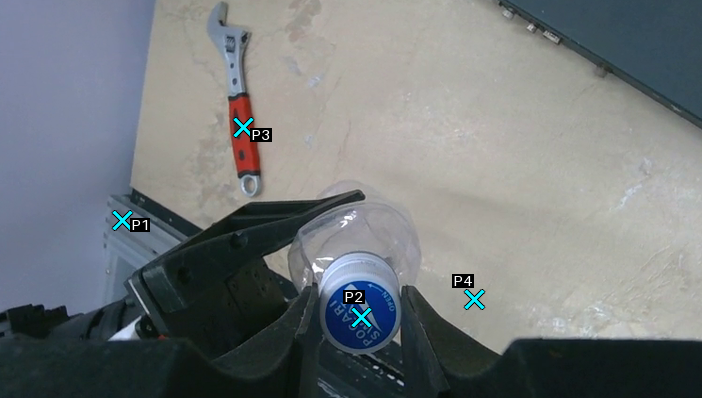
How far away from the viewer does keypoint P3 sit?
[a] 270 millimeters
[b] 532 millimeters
b

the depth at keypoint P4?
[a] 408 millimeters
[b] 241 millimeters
a

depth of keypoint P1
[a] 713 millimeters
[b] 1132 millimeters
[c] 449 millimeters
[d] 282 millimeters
a

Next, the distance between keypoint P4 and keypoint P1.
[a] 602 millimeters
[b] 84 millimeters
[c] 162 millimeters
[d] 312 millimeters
a

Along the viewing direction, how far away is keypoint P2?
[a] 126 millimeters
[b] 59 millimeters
a

